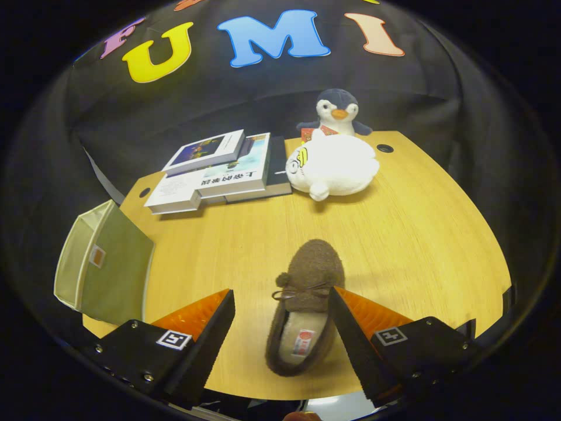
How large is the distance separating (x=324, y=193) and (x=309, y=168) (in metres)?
0.06

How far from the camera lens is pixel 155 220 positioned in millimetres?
468

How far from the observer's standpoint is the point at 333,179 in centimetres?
34.5

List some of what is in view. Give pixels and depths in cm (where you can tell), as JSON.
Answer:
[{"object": "white plush toy", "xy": [332, 165], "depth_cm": 34.1}, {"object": "penguin plush", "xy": [335, 111], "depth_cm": 36.4}, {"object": "green fabric storage box", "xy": [104, 264]}, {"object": "brown fuzzy slipper", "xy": [306, 292], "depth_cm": 20.3}, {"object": "wooden table", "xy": [415, 234], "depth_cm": 28.8}]

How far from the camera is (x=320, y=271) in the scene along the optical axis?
22.6cm

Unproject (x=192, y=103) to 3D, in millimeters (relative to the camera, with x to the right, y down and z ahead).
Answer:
(-335, -475, 569)

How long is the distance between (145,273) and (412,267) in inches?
21.00

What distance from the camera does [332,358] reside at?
177 millimetres

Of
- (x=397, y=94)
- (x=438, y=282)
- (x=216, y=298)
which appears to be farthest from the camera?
(x=397, y=94)

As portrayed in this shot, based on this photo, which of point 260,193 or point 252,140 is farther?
point 252,140

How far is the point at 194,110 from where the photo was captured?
59.4 cm

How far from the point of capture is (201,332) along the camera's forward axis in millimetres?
76

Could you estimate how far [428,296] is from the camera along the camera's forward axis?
20.3cm

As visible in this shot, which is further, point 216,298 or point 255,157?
point 255,157

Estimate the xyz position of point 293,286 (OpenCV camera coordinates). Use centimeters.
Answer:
(1.6, 10.7, 21.7)

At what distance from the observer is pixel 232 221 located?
40.3 centimetres

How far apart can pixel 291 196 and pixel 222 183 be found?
0.15 m

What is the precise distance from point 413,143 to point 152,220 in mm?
885
